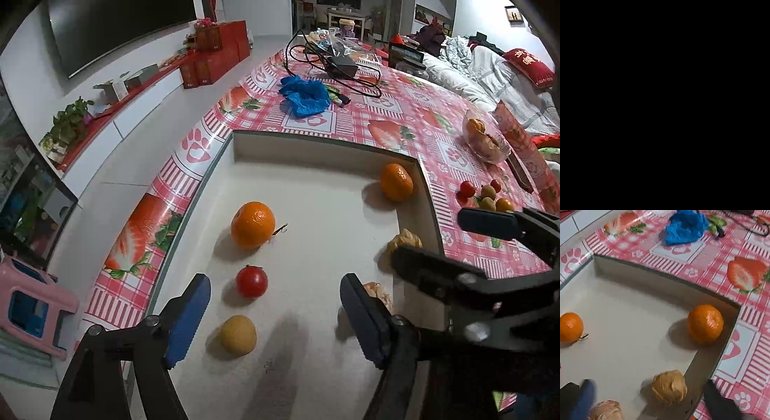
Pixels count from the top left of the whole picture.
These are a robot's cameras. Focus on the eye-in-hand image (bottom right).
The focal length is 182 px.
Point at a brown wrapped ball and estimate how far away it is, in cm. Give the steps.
Position in the image: (669, 387)
Opposite edges: (652, 392), (685, 383)
Span in the image = √((685 − 652)² + (392 − 383)²) = 34 px
Real span ≈ 2.8 cm
Distance from the camera = focal length × real span / span in the image = 182 × 2.8 / 34 = 15.0 cm
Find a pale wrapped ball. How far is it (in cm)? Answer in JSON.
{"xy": [605, 417], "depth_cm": 12.8}
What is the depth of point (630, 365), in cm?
17.7
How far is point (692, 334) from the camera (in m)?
0.167
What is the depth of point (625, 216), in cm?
28.9
